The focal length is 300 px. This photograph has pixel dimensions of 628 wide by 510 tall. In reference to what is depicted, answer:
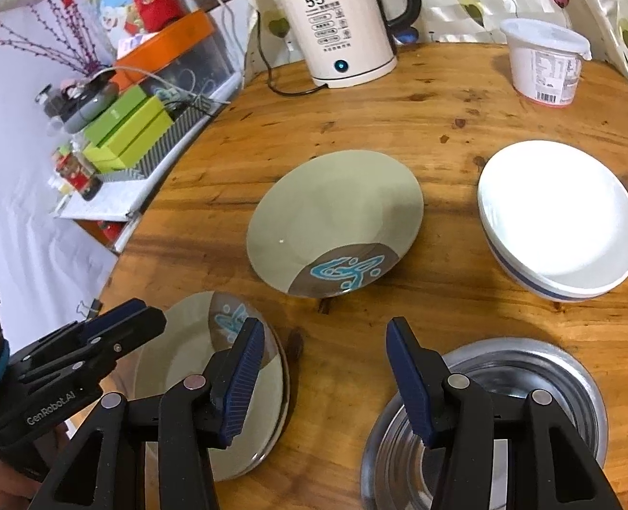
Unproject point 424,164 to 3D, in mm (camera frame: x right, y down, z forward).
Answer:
(103, -84, 252)

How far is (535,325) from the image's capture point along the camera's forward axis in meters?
0.147

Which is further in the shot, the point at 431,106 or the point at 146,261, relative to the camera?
the point at 146,261

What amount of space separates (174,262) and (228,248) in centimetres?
7.7

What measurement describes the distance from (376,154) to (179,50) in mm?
554

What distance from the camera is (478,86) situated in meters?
0.292

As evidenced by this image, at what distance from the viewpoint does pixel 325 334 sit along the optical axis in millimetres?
202

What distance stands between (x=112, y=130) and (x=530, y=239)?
659mm

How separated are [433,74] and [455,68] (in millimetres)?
39

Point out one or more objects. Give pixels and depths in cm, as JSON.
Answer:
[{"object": "steel bowl", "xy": [558, 382], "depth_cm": 9.9}]

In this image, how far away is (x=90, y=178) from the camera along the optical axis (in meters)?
0.581

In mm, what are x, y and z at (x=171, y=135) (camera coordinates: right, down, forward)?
(-283, -233, 500)

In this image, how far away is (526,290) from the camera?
16.1 centimetres

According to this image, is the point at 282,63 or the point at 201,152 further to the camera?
the point at 282,63

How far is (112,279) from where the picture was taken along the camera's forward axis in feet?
1.146

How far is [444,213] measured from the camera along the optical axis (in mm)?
217

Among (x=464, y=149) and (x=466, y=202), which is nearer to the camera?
(x=466, y=202)

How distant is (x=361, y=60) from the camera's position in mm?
350
